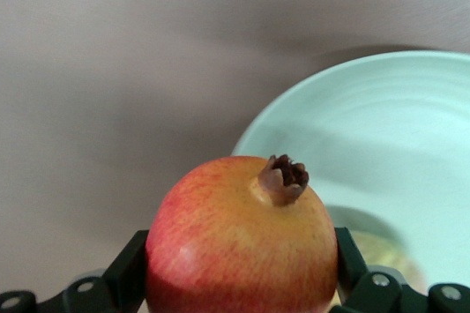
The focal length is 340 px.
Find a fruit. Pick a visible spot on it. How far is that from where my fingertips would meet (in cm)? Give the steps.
Where the fingertips would meet: at (243, 238), depth ≈ 16.4 cm
Fruit: at (241, 244), depth ≈ 10.9 cm
Ahead = object depth − fingertip depth = 10.9 − 16.4 = -5.5 cm
Right of the fingertips ≈ 0.3 cm
Down from the fingertips ≈ -1.8 cm
Distance = √(ahead² + right² + down²) = √((-5.5)² + 0.3² + (-1.8)²) = 5.8 cm
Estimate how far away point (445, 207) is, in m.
0.21
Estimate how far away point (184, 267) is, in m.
0.11
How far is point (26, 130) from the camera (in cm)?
29.3
